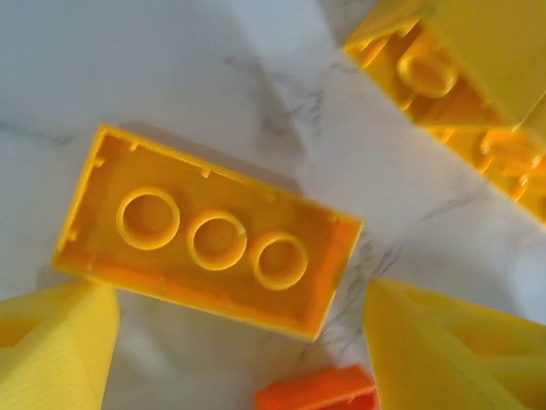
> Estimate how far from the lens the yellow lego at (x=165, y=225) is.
I'd say 8.5 cm.
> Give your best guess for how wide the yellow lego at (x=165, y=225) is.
About 3.1 cm across.
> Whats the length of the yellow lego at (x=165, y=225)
I'd put the yellow lego at (x=165, y=225) at 6.5 cm.
